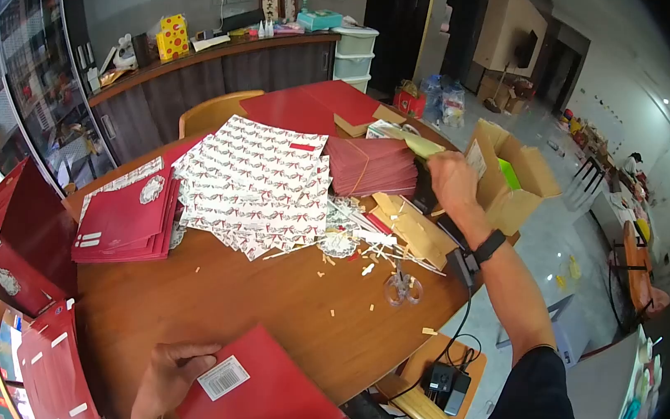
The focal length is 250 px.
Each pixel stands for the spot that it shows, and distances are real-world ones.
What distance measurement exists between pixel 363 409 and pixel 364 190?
51.9 cm

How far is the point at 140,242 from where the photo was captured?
0.339 m

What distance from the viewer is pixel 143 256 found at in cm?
33.4

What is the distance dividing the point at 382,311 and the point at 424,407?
0.267 meters

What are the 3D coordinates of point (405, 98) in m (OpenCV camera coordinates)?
(0.624, -0.967, 2.016)

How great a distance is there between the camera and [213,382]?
0.836 feet

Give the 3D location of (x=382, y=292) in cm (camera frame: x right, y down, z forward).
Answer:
(7.9, 13.5, 39.5)

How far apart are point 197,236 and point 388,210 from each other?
37.4 centimetres

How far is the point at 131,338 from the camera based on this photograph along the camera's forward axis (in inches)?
10.81

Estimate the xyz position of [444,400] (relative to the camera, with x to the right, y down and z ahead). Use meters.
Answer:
(0.304, 0.505, 0.491)

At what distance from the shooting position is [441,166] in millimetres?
412

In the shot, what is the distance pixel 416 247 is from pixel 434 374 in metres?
0.397

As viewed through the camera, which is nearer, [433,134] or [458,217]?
[458,217]

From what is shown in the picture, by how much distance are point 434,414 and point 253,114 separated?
77.20 inches

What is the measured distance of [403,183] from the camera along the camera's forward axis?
520mm

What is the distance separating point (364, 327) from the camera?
35.7cm

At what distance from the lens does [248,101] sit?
6.089 feet

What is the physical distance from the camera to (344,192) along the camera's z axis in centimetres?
49.6

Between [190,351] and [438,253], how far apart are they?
44.0 cm
